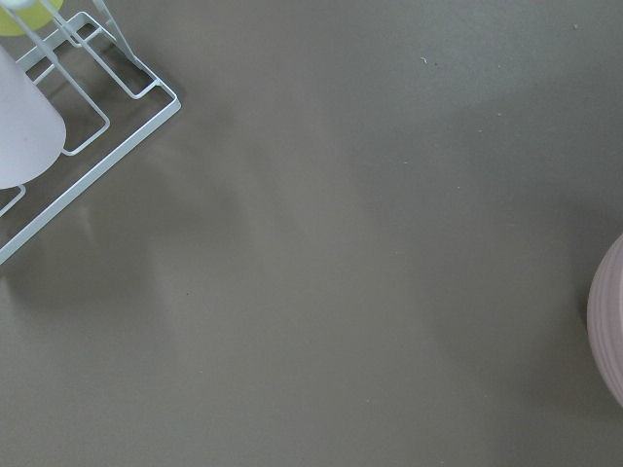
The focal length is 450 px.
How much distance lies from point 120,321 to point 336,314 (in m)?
0.170

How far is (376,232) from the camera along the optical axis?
377 mm

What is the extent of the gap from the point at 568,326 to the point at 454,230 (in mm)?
116

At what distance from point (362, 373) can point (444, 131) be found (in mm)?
220

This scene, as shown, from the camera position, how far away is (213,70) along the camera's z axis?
41.3 cm

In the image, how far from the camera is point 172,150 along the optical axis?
39.2 centimetres

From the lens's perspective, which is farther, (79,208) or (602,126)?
(602,126)

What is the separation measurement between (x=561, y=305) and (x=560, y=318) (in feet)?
0.036

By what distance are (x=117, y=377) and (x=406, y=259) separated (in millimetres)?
244

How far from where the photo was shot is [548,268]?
1.221 feet

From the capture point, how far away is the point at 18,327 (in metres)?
0.351

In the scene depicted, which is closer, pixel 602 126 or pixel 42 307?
pixel 42 307

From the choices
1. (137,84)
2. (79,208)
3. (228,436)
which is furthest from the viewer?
(137,84)

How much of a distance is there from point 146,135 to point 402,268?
246 millimetres

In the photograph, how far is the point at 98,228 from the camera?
37.3cm

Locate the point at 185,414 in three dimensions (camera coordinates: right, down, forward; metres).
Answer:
(-0.095, 0.134, 0.338)

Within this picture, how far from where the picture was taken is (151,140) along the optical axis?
0.394 m

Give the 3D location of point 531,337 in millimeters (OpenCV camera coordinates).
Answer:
(173, 80, 358)

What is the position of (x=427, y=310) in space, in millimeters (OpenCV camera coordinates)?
(92, 60, 361)

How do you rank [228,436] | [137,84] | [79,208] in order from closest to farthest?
[228,436]
[79,208]
[137,84]

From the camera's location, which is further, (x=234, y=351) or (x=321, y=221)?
(x=321, y=221)

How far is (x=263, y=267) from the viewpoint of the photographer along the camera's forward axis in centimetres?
36.8

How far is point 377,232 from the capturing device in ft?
1.237
